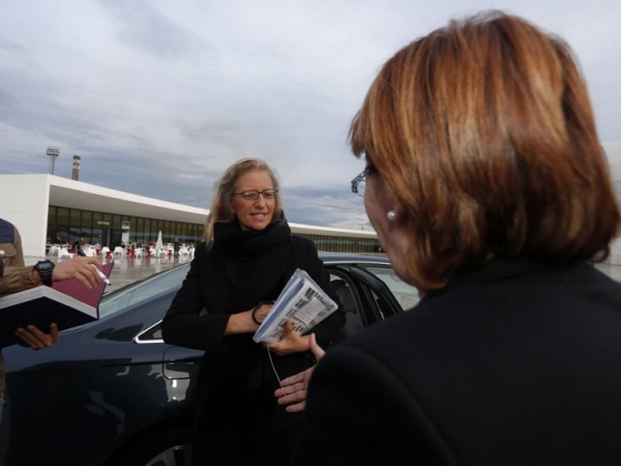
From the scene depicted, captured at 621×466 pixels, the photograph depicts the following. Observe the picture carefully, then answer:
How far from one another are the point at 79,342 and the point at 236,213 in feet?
3.50

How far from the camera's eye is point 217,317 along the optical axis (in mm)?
1861

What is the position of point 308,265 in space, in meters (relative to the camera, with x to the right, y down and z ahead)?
(-0.01, 0.16, 2.15)

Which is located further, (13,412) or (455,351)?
(13,412)

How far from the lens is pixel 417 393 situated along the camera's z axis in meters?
0.58

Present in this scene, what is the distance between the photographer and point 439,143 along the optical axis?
73cm

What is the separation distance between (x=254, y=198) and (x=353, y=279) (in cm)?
132

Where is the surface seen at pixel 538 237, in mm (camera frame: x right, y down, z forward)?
(359, 8, 716)

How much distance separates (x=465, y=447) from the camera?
1.84 ft

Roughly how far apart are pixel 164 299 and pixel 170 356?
371 mm

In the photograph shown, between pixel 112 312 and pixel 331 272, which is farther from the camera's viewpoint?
pixel 331 272

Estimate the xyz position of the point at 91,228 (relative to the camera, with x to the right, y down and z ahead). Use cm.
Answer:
(-1749, -39, 3532)

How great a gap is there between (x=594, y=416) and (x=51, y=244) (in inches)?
1256

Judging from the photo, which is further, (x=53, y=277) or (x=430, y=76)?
(x=53, y=277)

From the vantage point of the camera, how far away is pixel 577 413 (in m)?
0.60

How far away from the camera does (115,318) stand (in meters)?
2.44

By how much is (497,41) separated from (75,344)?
231cm

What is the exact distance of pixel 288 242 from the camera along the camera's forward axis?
7.05ft

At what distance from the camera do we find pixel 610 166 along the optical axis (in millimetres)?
781

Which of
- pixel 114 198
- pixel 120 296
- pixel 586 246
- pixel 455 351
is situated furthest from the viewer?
pixel 114 198

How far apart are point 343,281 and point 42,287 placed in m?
2.20

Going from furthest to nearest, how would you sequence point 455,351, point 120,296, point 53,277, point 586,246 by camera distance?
point 120,296 > point 53,277 > point 586,246 > point 455,351

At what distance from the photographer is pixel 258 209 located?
2143mm
